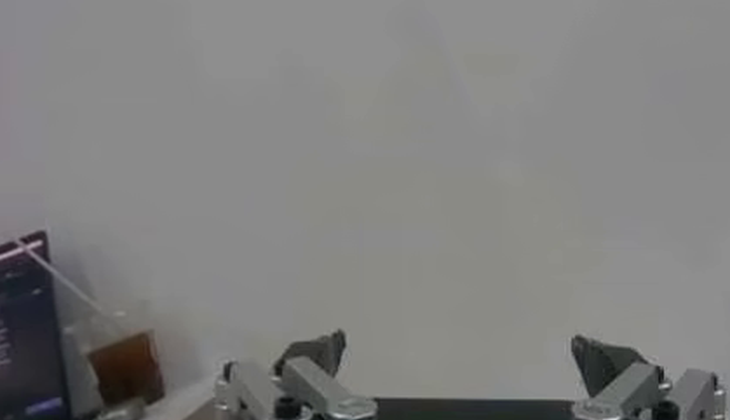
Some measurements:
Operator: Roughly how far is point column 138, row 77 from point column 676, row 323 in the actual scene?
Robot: ~69.8 cm
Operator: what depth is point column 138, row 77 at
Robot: 74.6 cm or so.
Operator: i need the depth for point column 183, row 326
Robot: That's 74.6 cm.
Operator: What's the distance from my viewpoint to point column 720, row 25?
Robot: Roughly 56.7 cm from the viewpoint.
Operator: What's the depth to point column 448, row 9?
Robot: Approximately 64.4 cm.
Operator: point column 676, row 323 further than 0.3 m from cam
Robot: yes
